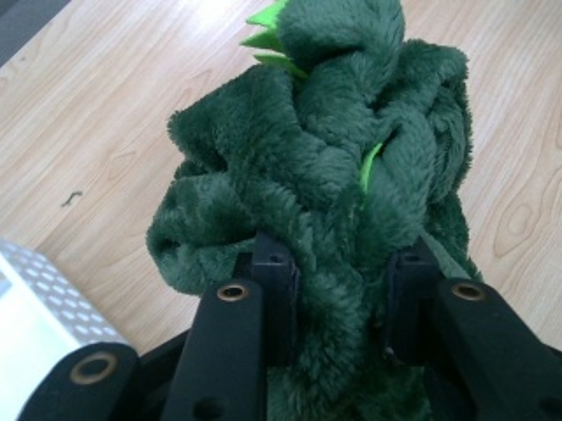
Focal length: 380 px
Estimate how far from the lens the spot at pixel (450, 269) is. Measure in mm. Close to 92 millimeters.
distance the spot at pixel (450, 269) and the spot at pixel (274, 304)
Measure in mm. Straight line: 45 millimeters.
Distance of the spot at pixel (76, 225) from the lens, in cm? It's roughly 31.2 centimeters from the lens.
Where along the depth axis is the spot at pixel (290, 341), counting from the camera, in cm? It's 7.8 centimeters away.
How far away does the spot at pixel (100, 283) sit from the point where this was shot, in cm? I'd say 29.4 centimeters.
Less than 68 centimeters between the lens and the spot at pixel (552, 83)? yes
